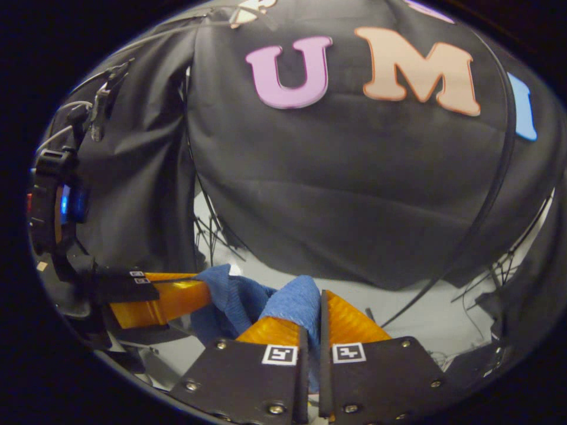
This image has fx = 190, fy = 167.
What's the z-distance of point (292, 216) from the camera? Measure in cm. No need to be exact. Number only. 71
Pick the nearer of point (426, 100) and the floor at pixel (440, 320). point (426, 100)
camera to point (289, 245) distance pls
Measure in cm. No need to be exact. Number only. 83
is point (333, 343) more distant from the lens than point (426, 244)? no
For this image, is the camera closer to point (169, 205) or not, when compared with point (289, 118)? no
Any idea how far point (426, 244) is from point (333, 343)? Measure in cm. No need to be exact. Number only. 69
